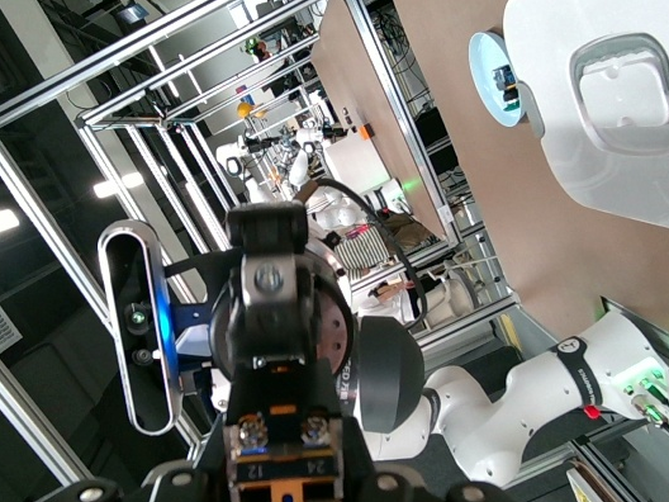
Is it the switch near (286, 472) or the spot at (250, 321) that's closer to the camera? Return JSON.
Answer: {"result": "switch near (286, 472)"}
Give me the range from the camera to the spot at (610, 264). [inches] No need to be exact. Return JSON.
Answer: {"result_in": 35}
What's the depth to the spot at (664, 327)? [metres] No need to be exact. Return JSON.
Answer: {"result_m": 0.80}
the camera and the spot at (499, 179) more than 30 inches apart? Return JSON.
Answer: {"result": true}
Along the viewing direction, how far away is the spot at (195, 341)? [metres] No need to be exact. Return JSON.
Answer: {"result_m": 0.28}
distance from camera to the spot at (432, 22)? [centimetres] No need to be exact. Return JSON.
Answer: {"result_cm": 118}
